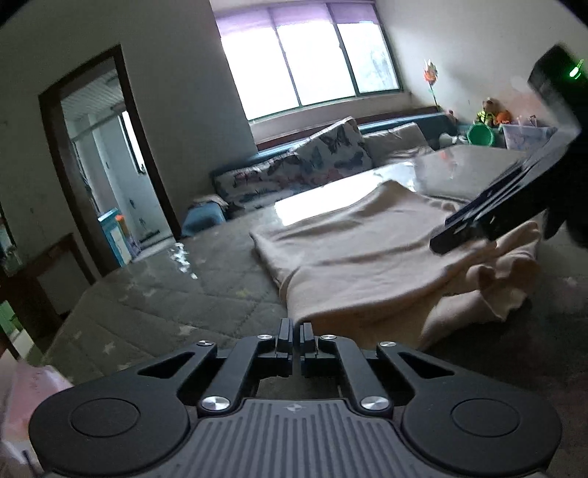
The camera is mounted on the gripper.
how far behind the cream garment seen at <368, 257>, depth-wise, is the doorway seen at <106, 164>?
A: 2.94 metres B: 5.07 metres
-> A
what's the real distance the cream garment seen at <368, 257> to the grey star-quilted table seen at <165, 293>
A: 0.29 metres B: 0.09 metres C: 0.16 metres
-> A
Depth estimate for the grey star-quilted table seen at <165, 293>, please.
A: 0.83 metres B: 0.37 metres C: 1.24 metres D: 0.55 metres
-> B
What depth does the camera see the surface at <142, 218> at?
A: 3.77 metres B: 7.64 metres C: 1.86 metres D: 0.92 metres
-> A
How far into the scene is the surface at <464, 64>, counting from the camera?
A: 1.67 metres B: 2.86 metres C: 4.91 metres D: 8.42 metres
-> A
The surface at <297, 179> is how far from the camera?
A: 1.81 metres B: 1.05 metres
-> A
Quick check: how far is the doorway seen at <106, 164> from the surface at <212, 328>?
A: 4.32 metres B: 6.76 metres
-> A
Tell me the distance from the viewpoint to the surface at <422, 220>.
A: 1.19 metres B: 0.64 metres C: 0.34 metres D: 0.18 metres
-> C
